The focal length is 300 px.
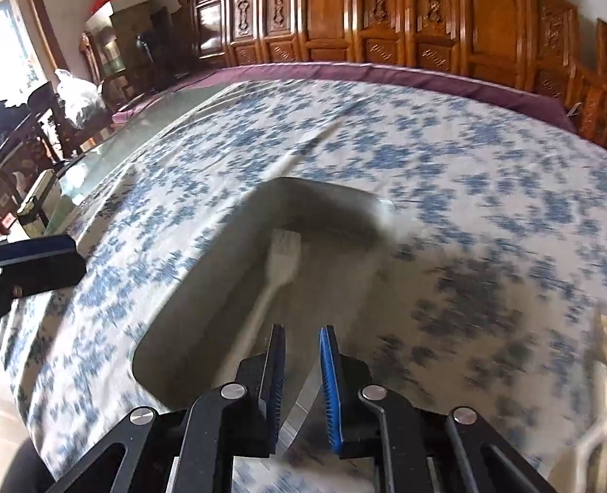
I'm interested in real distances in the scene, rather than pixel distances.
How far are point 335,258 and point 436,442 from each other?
8.06 inches

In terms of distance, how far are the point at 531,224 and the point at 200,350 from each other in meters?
0.350

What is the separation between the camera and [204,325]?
230mm

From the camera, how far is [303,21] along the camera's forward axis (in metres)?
1.059

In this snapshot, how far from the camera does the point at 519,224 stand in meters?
0.254

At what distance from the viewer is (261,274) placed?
0.261 metres

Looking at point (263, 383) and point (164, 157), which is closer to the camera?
point (263, 383)

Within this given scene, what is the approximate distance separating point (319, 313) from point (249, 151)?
285 millimetres

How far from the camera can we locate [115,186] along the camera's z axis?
0.422 m

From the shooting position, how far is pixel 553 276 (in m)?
0.207

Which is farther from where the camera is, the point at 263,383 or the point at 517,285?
the point at 517,285

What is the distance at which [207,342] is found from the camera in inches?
8.83

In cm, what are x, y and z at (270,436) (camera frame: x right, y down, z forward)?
(-0.9, 5.1, 6.7)

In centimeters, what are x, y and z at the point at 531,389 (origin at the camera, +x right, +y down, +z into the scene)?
(17.1, 10.3, 15.2)

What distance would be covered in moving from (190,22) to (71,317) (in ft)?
5.942

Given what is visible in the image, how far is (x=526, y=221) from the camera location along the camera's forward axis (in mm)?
254

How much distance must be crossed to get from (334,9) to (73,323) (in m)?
1.373

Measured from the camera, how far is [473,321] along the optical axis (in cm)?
19.9

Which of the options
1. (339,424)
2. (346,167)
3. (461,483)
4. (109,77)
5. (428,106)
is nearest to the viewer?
(461,483)

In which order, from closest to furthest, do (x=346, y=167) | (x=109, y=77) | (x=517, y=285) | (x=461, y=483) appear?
(x=461, y=483) → (x=517, y=285) → (x=346, y=167) → (x=109, y=77)

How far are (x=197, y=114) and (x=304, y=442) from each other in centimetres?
63.5

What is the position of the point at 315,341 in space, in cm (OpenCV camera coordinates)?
(0.9, 7.0, 21.3)

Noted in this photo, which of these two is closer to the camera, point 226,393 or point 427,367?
point 226,393
